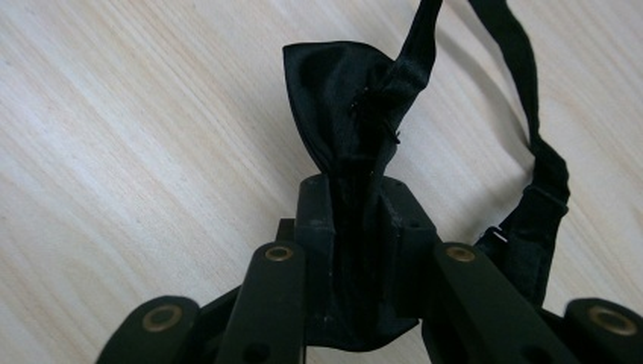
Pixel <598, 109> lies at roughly 16 cm from the camera.
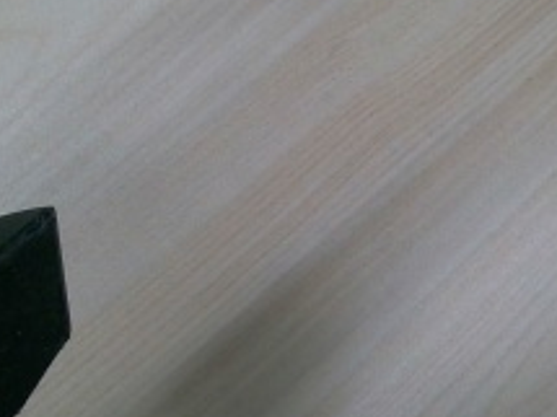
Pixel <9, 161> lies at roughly 15 cm from the camera.
